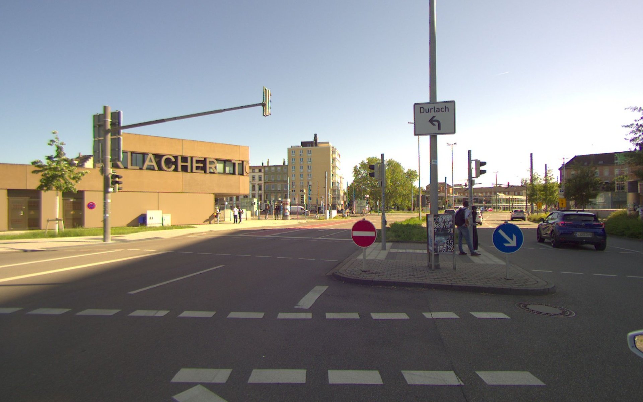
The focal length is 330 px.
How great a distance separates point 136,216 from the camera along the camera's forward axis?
2760cm

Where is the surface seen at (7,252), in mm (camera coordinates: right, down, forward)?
(-10209, 1514, 10635)

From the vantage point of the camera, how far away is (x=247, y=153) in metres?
33.5

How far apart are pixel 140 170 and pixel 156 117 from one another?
1532 cm

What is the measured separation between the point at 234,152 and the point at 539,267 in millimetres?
28862

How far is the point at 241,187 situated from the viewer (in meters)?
33.1

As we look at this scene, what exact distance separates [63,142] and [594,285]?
2455 cm

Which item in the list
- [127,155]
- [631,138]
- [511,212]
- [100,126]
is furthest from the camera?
[511,212]

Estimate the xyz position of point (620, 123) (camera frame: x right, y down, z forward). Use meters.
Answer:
(16.71, -4.35, 18.58)

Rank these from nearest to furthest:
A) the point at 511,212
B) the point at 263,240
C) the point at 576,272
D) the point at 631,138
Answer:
the point at 576,272, the point at 263,240, the point at 631,138, the point at 511,212

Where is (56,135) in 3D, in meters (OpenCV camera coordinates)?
(-15.50, -3.76, 19.12)

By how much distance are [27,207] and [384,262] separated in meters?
27.8

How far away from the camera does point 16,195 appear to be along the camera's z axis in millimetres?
23493

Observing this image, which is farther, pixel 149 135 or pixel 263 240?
pixel 149 135

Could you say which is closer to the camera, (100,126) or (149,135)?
(100,126)

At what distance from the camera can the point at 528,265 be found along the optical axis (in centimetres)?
887

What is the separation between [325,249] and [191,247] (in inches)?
189

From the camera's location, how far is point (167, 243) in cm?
1281

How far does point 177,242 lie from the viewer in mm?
13093

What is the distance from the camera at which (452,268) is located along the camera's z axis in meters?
7.48

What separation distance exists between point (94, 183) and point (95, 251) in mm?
19113

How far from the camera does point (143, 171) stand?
27963 millimetres

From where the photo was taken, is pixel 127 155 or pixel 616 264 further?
pixel 127 155
